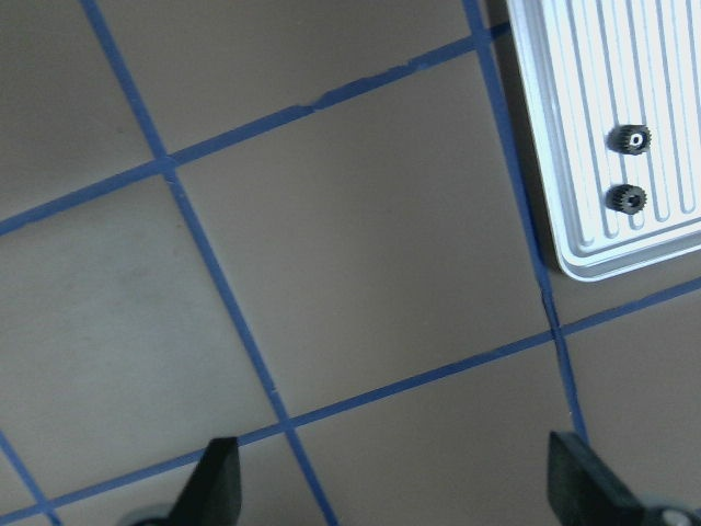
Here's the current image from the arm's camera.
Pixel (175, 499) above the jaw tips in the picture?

No.

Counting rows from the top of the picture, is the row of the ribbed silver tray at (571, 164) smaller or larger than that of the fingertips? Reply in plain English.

The row number is smaller for the ribbed silver tray at (571, 164).

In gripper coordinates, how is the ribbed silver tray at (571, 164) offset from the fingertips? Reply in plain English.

Should be 6 inches right, 4 inches up and 9 inches forward.

